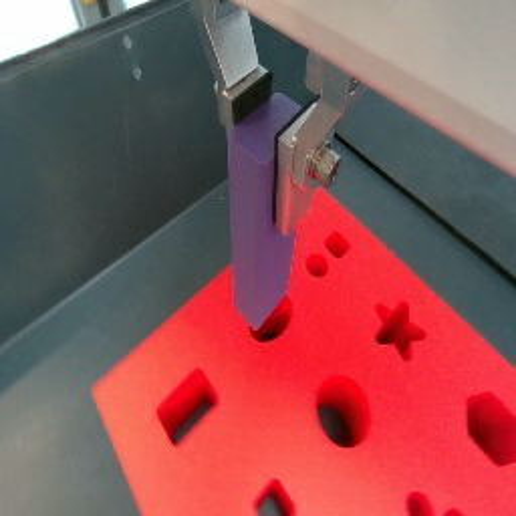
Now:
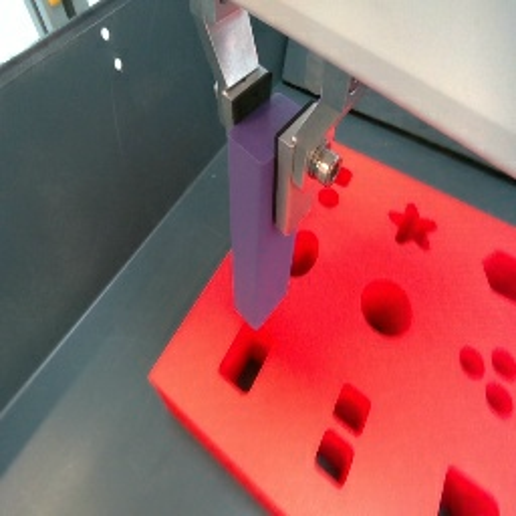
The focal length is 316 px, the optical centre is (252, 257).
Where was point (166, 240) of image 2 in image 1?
[160, 250]
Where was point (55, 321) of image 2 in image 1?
[39, 297]
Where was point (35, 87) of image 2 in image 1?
[48, 81]
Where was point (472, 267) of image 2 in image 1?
[453, 400]
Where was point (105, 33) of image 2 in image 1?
[128, 41]
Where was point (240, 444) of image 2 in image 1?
[154, 498]
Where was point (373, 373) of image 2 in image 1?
[308, 479]
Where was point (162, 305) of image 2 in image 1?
[139, 314]
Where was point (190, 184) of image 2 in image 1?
[197, 200]
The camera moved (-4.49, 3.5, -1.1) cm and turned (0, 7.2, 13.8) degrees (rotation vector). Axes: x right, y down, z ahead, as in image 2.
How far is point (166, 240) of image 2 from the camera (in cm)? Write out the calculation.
Same point in image 1: (160, 250)
Lens distortion: small
With the camera's turn undone = (160, 250) rotated by (0, -7.2, -13.8) degrees = (116, 278)
Disparity in x = 116 - 166 = -50 px
Pixels from centre = 116 - 252 = -136 px
Depth = (focal length * move right - pixels from centre * move ahead) / disparity = (316 * (-4.49) - (-136) * (-1.1)) / (-50) = (-1418.84 - 149.6) / (-50) = -1568.44 / (-50) = 31.4 cm
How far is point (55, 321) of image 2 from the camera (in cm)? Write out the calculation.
Same point in image 1: (39, 297)
Lens distortion: small, but non-square pixels can throw off triangulation
Depth by eye: about 26.7 cm
